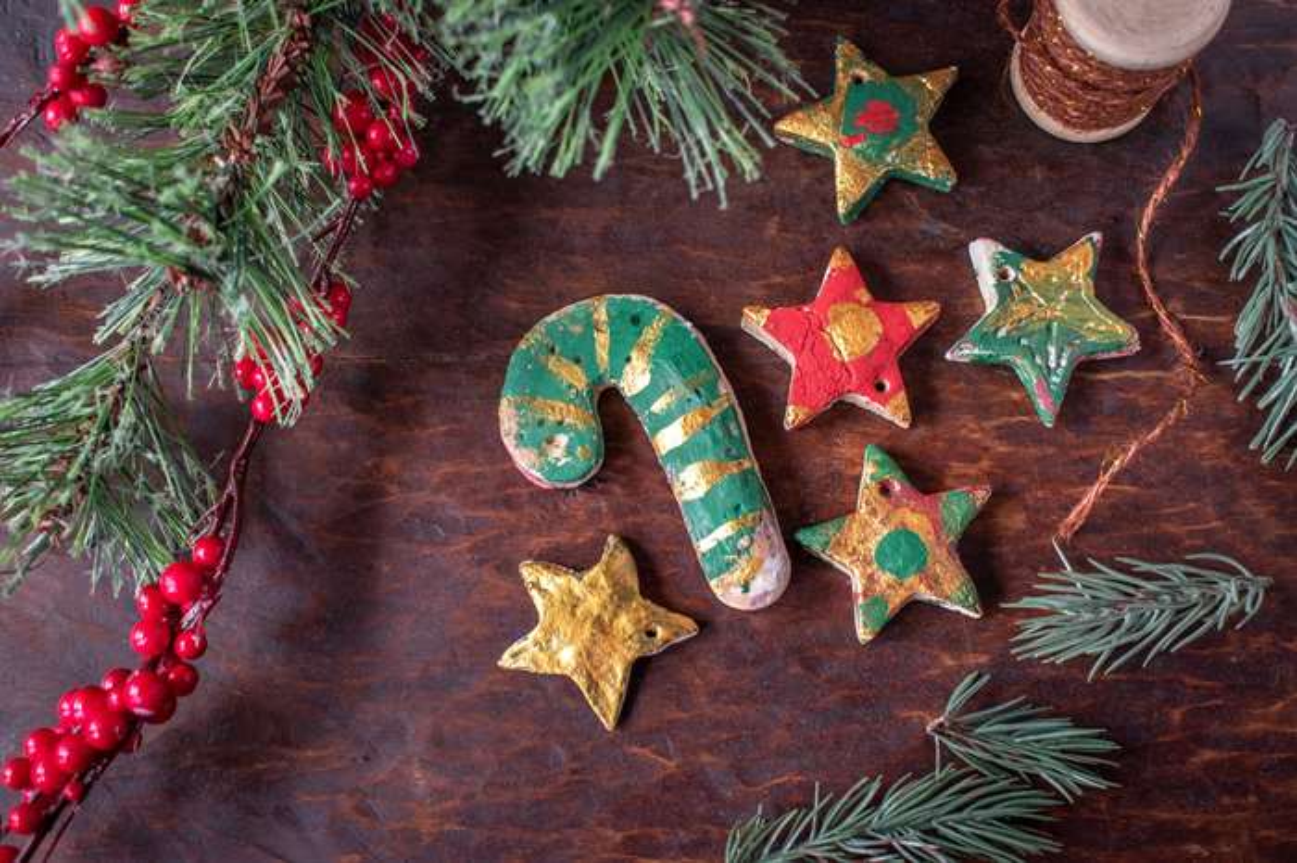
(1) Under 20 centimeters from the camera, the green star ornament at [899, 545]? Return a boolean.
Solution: false
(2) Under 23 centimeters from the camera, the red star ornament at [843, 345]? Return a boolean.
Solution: false
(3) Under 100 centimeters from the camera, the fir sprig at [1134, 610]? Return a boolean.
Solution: true
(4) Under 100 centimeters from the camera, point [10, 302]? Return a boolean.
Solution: true
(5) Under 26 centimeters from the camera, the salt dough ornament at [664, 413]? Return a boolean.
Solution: false
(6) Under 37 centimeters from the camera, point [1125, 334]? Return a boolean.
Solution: false
